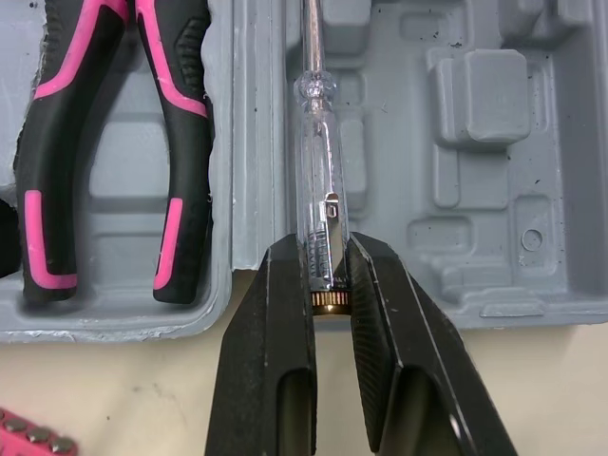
Query: Estimate how far from the lens the spot at (45, 60) is.
Result: 0.115 m
Query: For this image, determine the depth of the spot at (307, 17).
Result: 0.118 m
Query: What's the camera depth reading for the spot at (170, 443)?
Result: 0.128 m
Query: Estimate the distance between the camera and the spot at (163, 156).
Result: 0.122 m
Query: Work out how far the spot at (27, 297) is from the camera's viewpoint.
Result: 0.110 m
Query: How far away does the spot at (308, 153) sit from the point where this was shot?
Result: 0.110 m
Query: Compute the norm of the vector from the spot at (27, 297) to the spot at (307, 17).
Result: 0.122 m
Query: How far does the spot at (45, 60) sit from the spot at (308, 153)?
Result: 0.087 m
